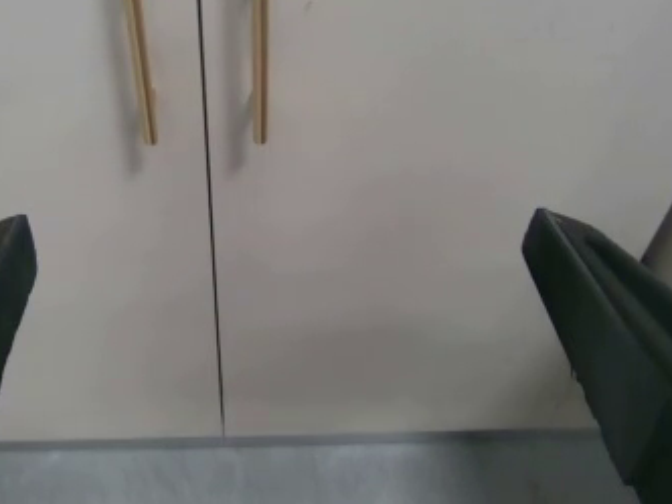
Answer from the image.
3D distance between the point at column 517, row 199 and the point at column 266, row 280 - 22cm.
d_depth(the point at column 110, row 478, the point at column 55, row 120) - 36cm.
the point at column 347, row 43 compared to the point at column 266, row 280, nearer - The point at column 347, row 43.
